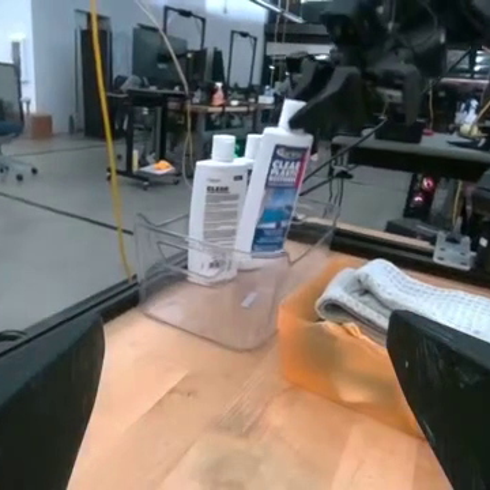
[INFO] the blue label offset left or right of the gripper: 7.7 centimetres right
[INFO] axial distance tip to the cloth located at [369, 291]: 27.3 centimetres
[INFO] the blue label axial distance ahead of gripper: 36.9 centimetres
